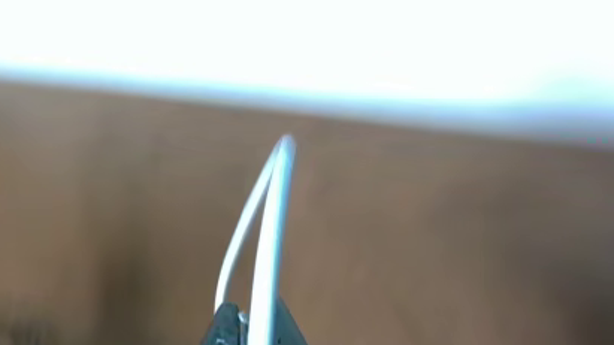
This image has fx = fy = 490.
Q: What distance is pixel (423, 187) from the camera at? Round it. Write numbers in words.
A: eighteen inches
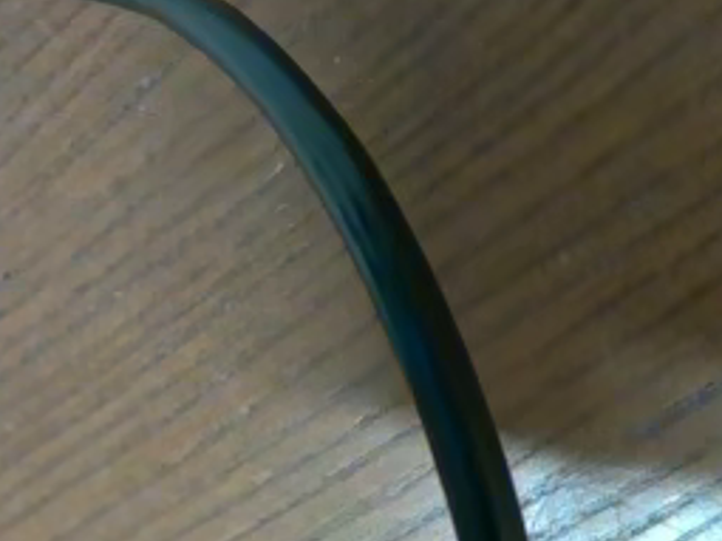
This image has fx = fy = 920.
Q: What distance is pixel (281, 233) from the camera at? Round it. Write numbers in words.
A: five inches
